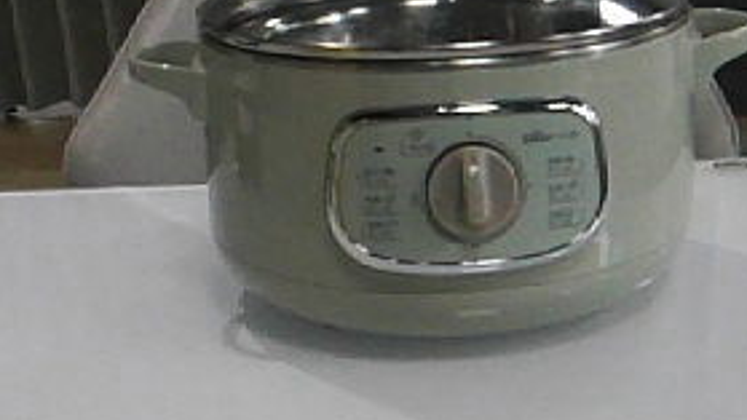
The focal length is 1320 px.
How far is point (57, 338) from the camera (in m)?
0.65
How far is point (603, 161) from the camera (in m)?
0.57
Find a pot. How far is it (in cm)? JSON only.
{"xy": [440, 108], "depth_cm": 54.5}
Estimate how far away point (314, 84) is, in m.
0.56
